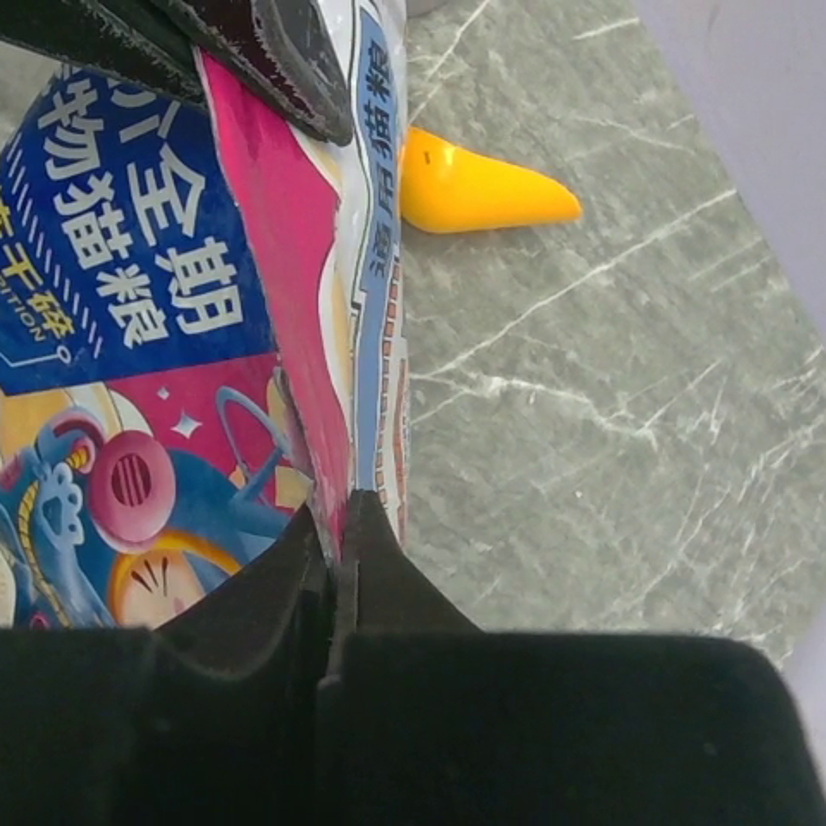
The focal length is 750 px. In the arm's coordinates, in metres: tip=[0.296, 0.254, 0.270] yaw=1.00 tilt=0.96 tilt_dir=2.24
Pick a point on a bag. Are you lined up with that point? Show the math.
Bag: at (147, 345)
Where the gripper would land if lowered vertically: (151, 450)
Offset right in the image ≈ -0.032 m
Offset up in the image ≈ 0.034 m
Image right, in the arm's axes = (cos(yaw), sin(yaw)) = (cos(1.00), sin(1.00)) = (0.540, 0.841)
Image up, in the arm's axes = (-sin(yaw), cos(yaw)) = (-0.841, 0.540)
Move = offset right * image right + offset up * image up = -0.032 * (0.540, 0.841) + 0.034 * (-0.841, 0.540) = (-0.046, -0.009) m
New position = tip + move = (0.296, 0.254) + (-0.046, -0.009) = (0.250, 0.245) m
Length of the move = sqrt((-0.046)^2 + (-0.009)^2) = 0.047 m
Lined up (within 0.02 m)? 0.047 >= 0.02, so no
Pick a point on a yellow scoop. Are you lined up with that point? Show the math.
Yellow scoop: at (474, 190)
Where the gripper would land if lowered vertically: (151, 450)
Offset right in the image ≈ 0.162 m
Offset up in the image ≈ 0.141 m
Image right, in the arm's axes = (cos(yaw), sin(yaw)) = (cos(1.00), sin(1.00)) = (0.540, 0.841)
Image up, in the arm's axes = (-sin(yaw), cos(yaw)) = (-0.841, 0.540)
Move = offset right * image right + offset up * image up = 0.162 * (0.540, 0.841) + 0.141 * (-0.841, 0.540) = (-0.031, 0.212) m
New position = tip + move = (0.296, 0.254) + (-0.031, 0.212) = (0.265, 0.466) m
Length of the move = sqrt((-0.031)^2 + 0.212^2) = 0.214 m
Lined up (within 0.02 m)? 0.214 >= 0.02, so no
